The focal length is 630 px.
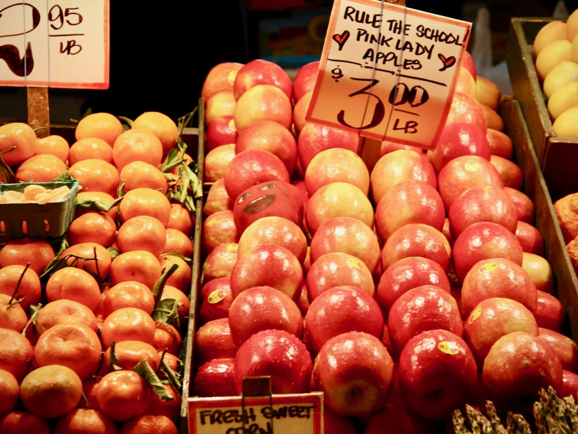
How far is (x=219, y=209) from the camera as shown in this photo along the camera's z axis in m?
2.45

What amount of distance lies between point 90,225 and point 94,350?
56cm

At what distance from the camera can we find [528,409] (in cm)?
160

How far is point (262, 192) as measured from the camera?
218cm

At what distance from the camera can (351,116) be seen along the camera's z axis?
7.29 feet

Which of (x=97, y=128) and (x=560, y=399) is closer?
(x=560, y=399)

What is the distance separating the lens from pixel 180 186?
2.51 meters

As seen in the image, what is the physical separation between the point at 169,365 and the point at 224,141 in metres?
1.21

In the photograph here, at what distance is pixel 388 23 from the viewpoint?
210 centimetres

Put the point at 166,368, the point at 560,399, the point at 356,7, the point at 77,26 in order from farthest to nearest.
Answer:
the point at 77,26 → the point at 356,7 → the point at 166,368 → the point at 560,399

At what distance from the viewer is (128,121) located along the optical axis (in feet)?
9.04

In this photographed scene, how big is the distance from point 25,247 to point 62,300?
0.26 meters

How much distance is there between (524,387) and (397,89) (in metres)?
1.07

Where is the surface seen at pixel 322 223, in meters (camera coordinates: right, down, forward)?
(0.11, 0.02, 2.13)

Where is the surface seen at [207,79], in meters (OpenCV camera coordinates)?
(-0.40, -0.68, 3.15)

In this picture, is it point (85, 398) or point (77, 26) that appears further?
point (77, 26)

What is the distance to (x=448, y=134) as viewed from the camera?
2.44 meters

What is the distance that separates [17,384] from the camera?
63.8 inches

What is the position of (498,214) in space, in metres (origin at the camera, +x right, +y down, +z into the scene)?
(0.69, -0.01, 2.09)

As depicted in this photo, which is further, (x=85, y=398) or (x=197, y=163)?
(x=197, y=163)

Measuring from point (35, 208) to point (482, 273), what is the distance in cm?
138

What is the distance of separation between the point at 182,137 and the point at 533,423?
1.86 m

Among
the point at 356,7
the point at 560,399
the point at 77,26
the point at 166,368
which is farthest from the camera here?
the point at 77,26
